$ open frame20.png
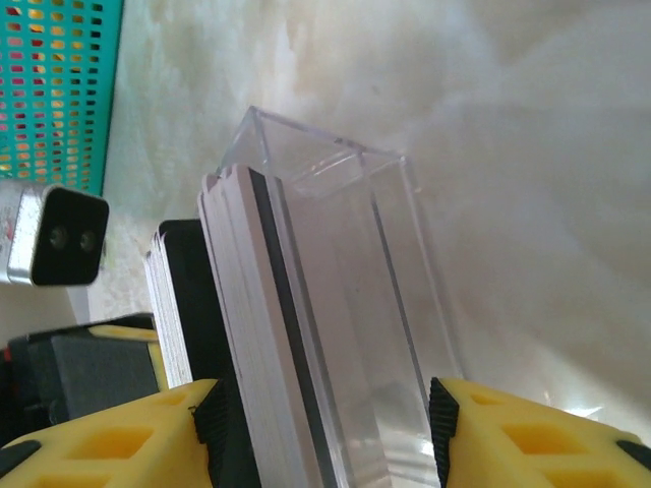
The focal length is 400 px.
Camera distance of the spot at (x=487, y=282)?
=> 11.3 cm
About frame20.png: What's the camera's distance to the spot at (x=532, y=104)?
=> 9.8 cm
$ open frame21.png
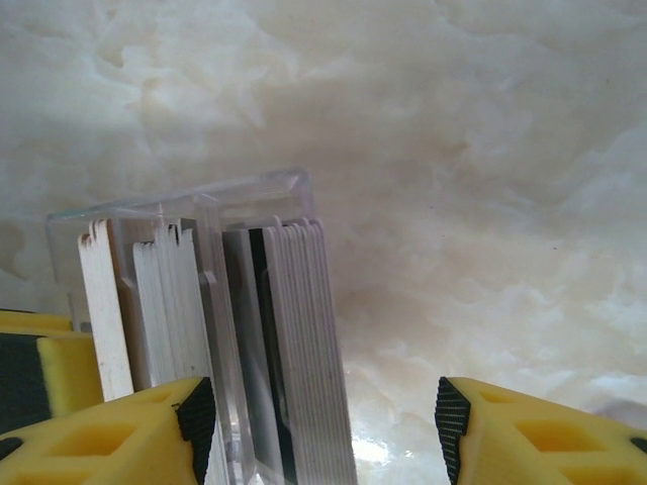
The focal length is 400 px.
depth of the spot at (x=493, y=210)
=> 16.3 cm
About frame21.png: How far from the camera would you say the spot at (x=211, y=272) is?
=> 11.3 cm
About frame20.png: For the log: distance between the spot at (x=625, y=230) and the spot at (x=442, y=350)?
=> 6.1 cm
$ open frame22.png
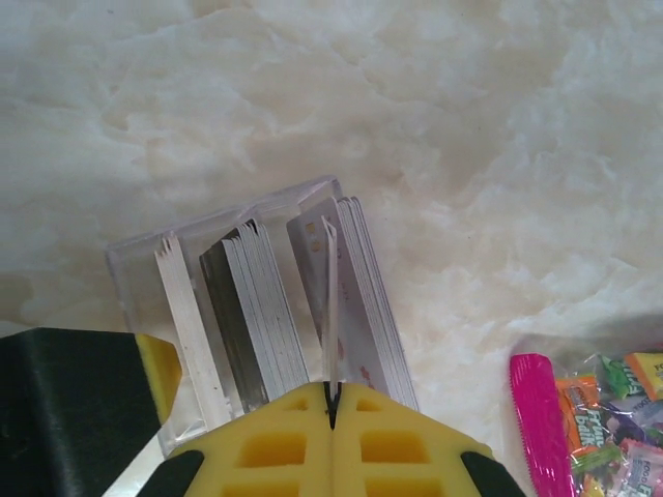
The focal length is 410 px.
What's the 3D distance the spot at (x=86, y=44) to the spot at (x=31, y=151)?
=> 6.4 cm
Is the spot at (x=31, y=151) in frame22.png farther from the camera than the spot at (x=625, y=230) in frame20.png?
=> yes
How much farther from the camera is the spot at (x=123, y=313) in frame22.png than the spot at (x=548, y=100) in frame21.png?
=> 5.4 cm
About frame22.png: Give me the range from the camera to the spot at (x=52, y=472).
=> 12.0 cm
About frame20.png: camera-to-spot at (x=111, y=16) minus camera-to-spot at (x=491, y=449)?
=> 25.6 cm
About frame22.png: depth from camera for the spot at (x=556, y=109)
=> 26.0 cm
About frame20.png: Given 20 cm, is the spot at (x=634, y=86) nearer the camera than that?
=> yes
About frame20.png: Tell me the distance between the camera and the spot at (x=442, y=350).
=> 12.8 cm
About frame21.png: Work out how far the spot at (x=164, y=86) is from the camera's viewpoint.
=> 17.4 cm
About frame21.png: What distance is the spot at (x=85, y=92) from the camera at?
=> 17.9 cm
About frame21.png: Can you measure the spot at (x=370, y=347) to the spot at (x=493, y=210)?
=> 7.7 cm
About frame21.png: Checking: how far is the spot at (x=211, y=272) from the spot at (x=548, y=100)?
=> 14.5 cm
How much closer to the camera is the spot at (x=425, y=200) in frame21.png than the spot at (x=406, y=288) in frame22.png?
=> 7.1 cm
